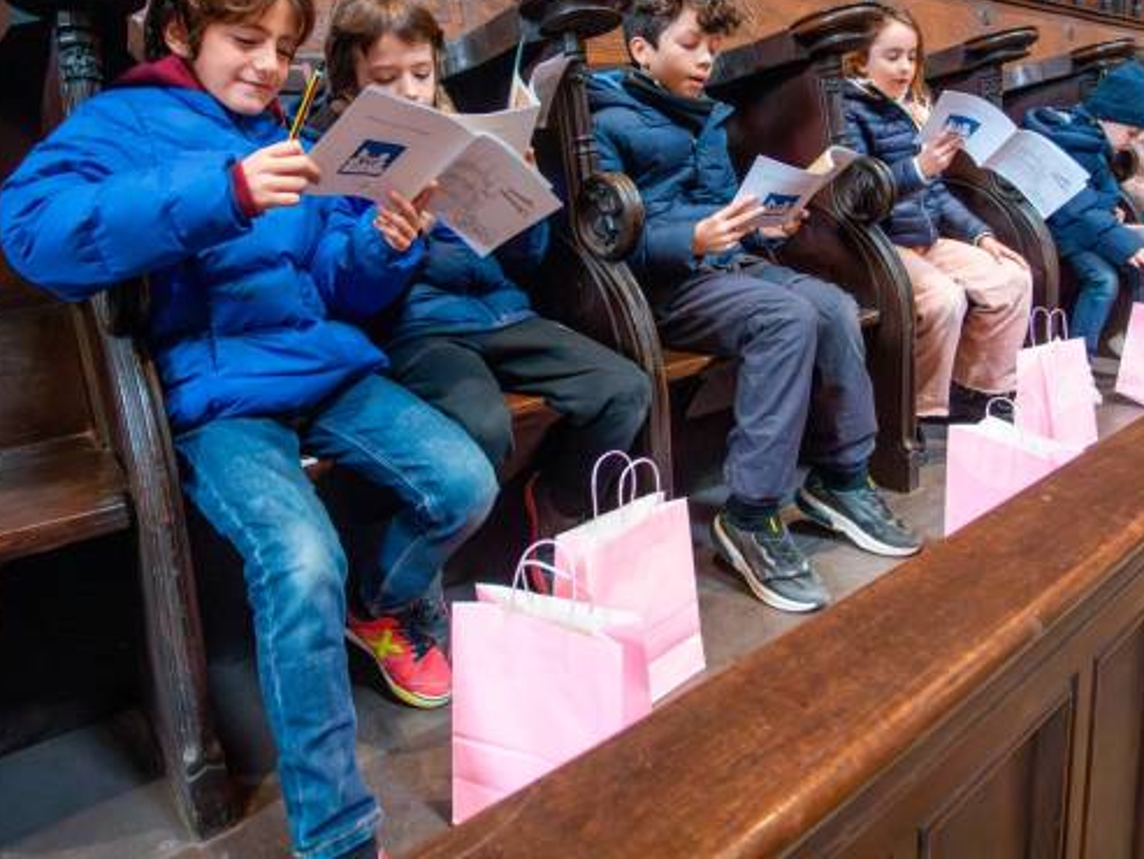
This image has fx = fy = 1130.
Of the red sneaker at <404, 658> and the gray trousers at <778, 370>, which sits deeper in the scene?

the gray trousers

Can you tell me which is farther away, the child reading a booklet at <739, 300> or the paper pamphlet at <442, 159>?

the child reading a booklet

Which is farther from the spot the photo was taken from, the pink bag on floor at <537, 688> or the black sneaker at <771, 565>?

the black sneaker

Estimate the distance between the camera and pixel <203, 15>. In feet, please. Roughly is fine.

5 feet

Check whether pixel <430, 453> lies at a greater depth than pixel <98, 258>.

yes

